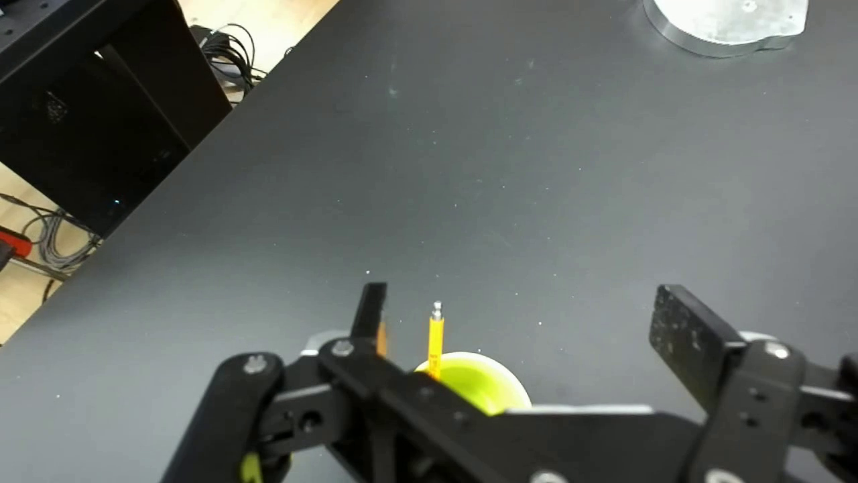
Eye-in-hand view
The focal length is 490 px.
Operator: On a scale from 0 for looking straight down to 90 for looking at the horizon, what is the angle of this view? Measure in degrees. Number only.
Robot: 23
